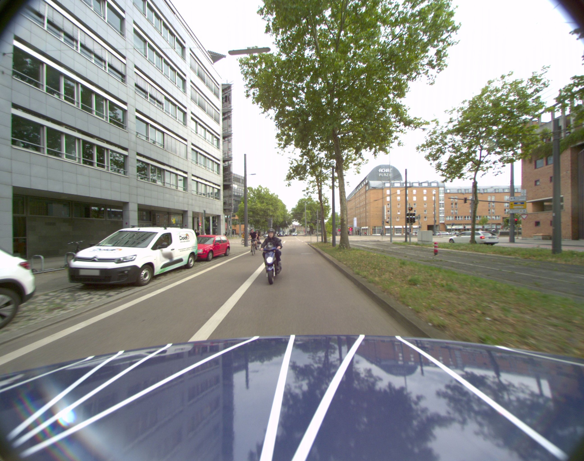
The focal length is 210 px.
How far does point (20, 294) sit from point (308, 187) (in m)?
23.6

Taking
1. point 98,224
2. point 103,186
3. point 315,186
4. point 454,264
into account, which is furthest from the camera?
point 315,186

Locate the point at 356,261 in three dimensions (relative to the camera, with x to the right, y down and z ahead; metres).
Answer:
(2.88, 1.31, 9.32)

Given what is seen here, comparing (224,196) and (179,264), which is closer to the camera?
(179,264)

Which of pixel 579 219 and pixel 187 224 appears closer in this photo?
pixel 187 224

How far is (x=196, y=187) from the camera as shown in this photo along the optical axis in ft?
73.0

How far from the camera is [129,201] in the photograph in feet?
48.4

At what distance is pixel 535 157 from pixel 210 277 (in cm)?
5087

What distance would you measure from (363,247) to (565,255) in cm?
1216

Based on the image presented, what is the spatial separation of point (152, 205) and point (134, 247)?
10707 millimetres

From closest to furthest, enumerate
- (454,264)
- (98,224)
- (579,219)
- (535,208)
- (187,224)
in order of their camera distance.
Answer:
(454,264) → (98,224) → (187,224) → (579,219) → (535,208)

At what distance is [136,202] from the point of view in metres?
15.2

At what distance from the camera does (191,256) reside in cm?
949

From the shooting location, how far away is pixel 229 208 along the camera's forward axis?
2712 cm

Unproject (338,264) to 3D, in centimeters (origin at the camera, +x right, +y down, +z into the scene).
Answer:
(198, 138, 891)

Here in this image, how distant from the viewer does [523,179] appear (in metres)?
35.1

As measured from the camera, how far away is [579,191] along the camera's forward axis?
89.2ft

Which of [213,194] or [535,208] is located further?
[535,208]

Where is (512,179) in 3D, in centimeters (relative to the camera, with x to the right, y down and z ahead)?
(3018, -733, 2815)

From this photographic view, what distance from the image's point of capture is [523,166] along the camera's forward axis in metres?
35.1

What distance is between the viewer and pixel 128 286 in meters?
5.72

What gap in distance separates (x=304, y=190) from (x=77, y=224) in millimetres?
19864

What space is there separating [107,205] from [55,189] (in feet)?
14.7
